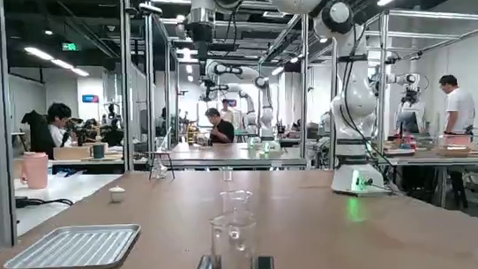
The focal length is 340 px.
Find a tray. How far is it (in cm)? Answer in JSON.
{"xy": [75, 248], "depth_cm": 69.9}
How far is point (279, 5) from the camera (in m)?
1.161
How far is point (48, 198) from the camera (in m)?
1.239
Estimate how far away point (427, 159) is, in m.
2.871
